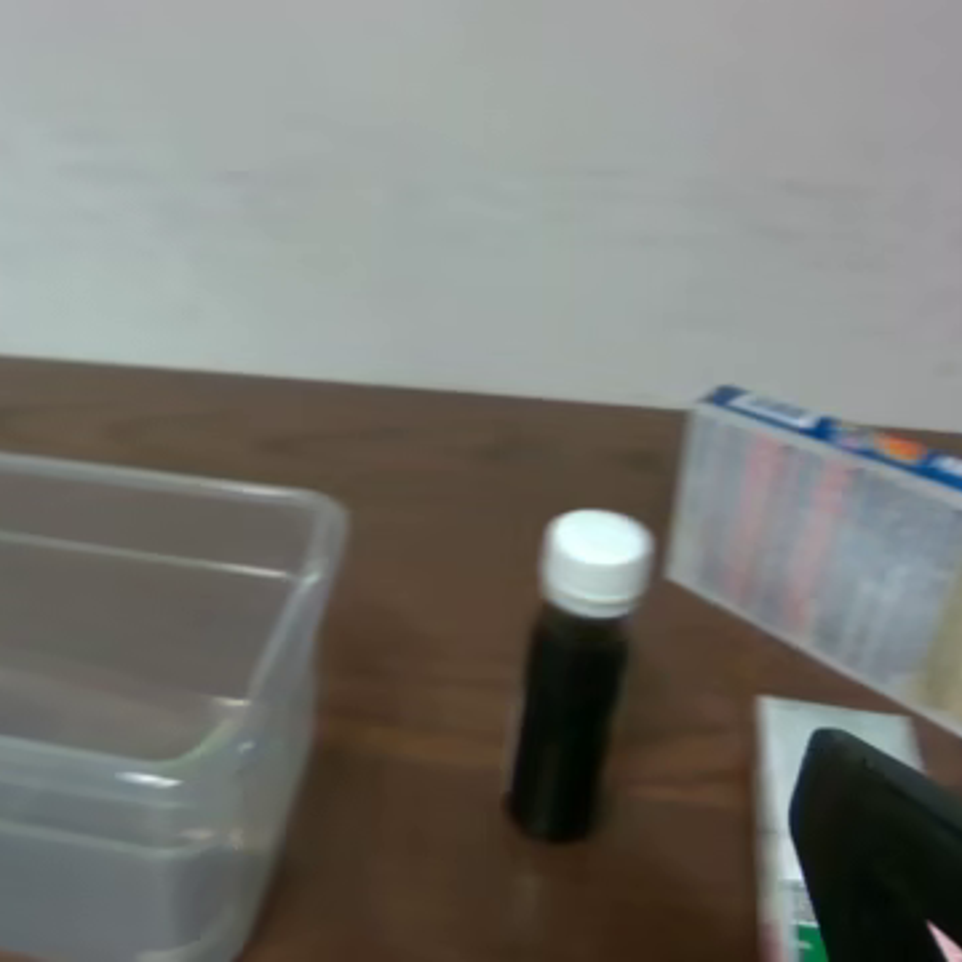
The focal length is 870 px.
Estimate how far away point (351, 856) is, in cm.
28.4
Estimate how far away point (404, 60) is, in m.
0.517
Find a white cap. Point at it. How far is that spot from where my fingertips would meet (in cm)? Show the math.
Where the fingertips would meet: pixel (361, 795), depth ≈ 9.5 cm
White cap: pixel (599, 546), depth ≈ 24.8 cm
Ahead = object depth − fingertip depth = 24.8 − 9.5 = 15.3 cm
Right of the fingertips ≈ 6.8 cm
Down from the fingertips ≈ -1.5 cm
Distance = √(ahead² + right² + down²) = √(15.3² + 6.8² + (-1.5)²) = 16.8 cm
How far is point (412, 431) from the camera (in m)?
0.556
